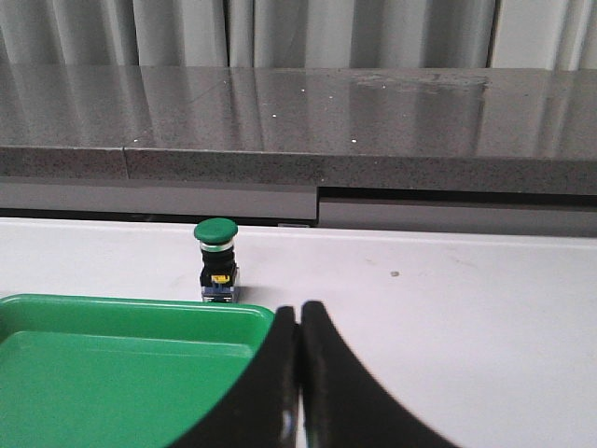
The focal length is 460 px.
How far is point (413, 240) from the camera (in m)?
0.53
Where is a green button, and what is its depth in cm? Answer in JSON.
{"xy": [215, 231], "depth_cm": 39.6}
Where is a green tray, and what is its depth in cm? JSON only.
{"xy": [100, 372], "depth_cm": 35.0}
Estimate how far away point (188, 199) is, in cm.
56.6
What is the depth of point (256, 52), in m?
1.02
